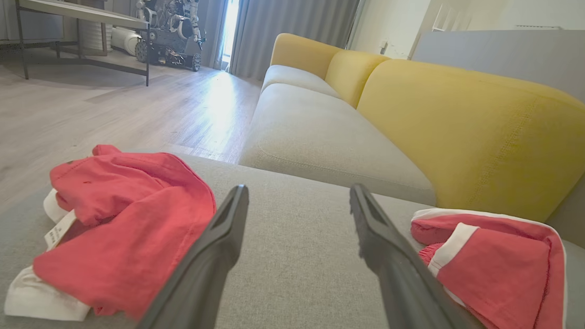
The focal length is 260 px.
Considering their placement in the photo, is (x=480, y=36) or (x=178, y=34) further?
(x=178, y=34)

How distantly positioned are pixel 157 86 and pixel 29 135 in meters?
1.18

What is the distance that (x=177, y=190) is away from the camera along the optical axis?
0.889ft

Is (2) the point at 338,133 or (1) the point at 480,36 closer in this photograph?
(2) the point at 338,133

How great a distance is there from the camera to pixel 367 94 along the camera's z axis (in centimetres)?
154.5

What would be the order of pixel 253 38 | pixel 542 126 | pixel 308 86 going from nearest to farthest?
pixel 542 126 < pixel 308 86 < pixel 253 38

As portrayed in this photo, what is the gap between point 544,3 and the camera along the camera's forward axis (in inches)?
45.17

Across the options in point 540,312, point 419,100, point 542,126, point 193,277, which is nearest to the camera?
point 193,277

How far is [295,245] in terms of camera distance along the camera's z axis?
0.30 m

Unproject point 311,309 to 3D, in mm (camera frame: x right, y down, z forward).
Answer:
(17, 135, 234)

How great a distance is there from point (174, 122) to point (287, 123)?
3.268 ft

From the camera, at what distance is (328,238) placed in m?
0.33

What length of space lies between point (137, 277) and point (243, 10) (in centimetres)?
380.8

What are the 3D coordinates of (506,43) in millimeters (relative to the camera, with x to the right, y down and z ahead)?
(889, -504, 1026)

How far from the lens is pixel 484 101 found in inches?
27.53

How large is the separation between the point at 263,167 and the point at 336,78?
73.11 inches

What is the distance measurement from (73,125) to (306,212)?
136.2cm

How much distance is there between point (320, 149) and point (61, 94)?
1656 mm

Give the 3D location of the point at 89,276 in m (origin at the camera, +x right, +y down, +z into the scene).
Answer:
(-0.137, 0.075, 0.168)

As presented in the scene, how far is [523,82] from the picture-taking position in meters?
0.67

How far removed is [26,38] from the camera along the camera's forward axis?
1730 millimetres

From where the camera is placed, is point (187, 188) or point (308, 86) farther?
point (308, 86)

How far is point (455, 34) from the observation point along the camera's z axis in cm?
136.6
